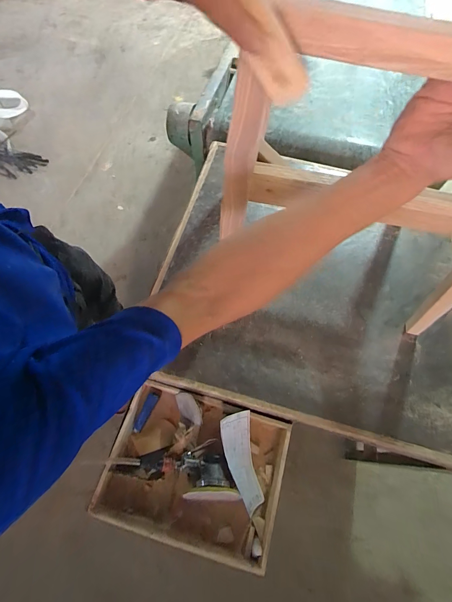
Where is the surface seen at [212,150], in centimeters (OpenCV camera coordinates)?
(-4.4, -50.8, 102.8)

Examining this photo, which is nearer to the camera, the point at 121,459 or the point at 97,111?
the point at 121,459

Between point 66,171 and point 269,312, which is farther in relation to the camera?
point 66,171

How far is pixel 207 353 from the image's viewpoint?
2.457 feet

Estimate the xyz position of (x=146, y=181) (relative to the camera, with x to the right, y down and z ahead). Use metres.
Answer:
(-0.484, -0.732, 1.871)

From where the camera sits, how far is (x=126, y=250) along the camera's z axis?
1.633 m

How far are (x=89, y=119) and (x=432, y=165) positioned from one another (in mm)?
2342

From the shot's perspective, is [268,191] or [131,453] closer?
[268,191]

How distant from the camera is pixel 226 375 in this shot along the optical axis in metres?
0.725

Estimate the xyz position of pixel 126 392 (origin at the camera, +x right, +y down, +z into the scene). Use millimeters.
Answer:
(-90, 83, 278)

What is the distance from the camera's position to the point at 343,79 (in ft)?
4.034

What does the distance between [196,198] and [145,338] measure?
765 millimetres

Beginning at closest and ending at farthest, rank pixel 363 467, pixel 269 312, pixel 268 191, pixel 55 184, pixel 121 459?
1. pixel 268 191
2. pixel 121 459
3. pixel 269 312
4. pixel 363 467
5. pixel 55 184

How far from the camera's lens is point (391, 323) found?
791 mm

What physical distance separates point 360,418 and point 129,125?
2200 mm

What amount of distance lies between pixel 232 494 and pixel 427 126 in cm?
68.6

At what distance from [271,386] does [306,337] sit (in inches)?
6.13

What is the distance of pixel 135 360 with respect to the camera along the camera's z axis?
0.273 m

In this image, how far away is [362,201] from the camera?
311 millimetres

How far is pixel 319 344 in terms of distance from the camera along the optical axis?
2.507 ft

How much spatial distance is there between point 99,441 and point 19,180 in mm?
1787

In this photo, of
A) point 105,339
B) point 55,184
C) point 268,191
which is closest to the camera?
point 105,339

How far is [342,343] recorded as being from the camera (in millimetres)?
767
